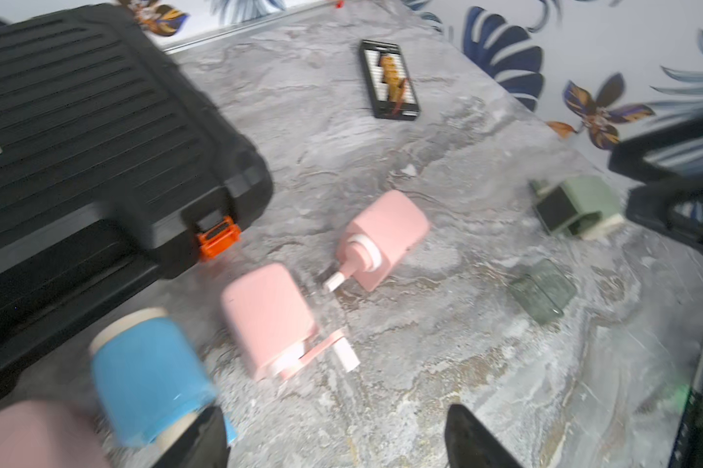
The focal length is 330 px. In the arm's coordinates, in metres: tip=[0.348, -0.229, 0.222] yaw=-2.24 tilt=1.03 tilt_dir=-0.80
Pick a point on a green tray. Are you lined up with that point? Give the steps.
Green tray: pixel (542, 290)
Where the gripper would land if it went straight down: (283, 442)
Offset right in the picture ≈ 0.302 m
Offset up in the picture ≈ 0.151 m
Picture right, in the arm's axes = (cos(yaw), sin(yaw)) = (cos(-2.24), sin(-2.24)) = (-0.620, -0.784)
Picture up, in the arm's axes = (-sin(yaw), cos(yaw)) = (0.784, -0.620)
Move = offset right × picture right + offset up × picture up = 0.302 × (-0.620, -0.784) + 0.151 × (0.784, -0.620) = (-0.069, -0.330) m
Goal = tip + move = (0.348, -0.229) + (-0.069, -0.330) = (0.279, -0.559) m
Distance to move = √((-0.069)² + (-0.330)²) = 0.337 m
Lined up (within 0.02 m)? 0.337 ≥ 0.02, so no
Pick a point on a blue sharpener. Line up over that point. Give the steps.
Blue sharpener: pixel (149, 373)
Where the gripper would land if it went straight down: (283, 442)
Offset right in the picture ≈ -0.089 m
Offset up in the picture ≈ 0.032 m
Picture right, in the arm's axes = (cos(yaw), sin(yaw)) = (cos(-2.24), sin(-2.24)) = (-0.620, -0.784)
Picture up, in the arm's axes = (-sin(yaw), cos(yaw)) = (0.784, -0.620)
Move = offset right × picture right + offset up × picture up = -0.089 × (-0.620, -0.784) + 0.032 × (0.784, -0.620) = (0.080, 0.050) m
Goal = tip + move = (0.348, -0.229) + (0.080, 0.050) = (0.428, -0.179) m
Distance to move = √(0.080² + 0.050²) = 0.094 m
Lined up already (within 0.02 m)? 0.094 ≥ 0.02, so no
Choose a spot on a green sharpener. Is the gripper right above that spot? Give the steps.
Green sharpener: pixel (578, 204)
Where the gripper would land if it went straight down: (283, 442)
Offset right in the picture ≈ 0.337 m
Offset up in the picture ≈ 0.237 m
Picture right, in the arm's axes = (cos(yaw), sin(yaw)) = (cos(-2.24), sin(-2.24)) = (-0.620, -0.784)
Picture up, in the arm's axes = (-sin(yaw), cos(yaw)) = (0.784, -0.620)
Move = offset right × picture right + offset up × picture up = 0.337 × (-0.620, -0.784) + 0.237 × (0.784, -0.620) = (-0.023, -0.411) m
Goal = tip + move = (0.348, -0.229) + (-0.023, -0.411) = (0.325, -0.640) m
Distance to move = √((-0.023)² + (-0.411)²) = 0.412 m
Lined up (within 0.02 m)? 0.412 ≥ 0.02, so no
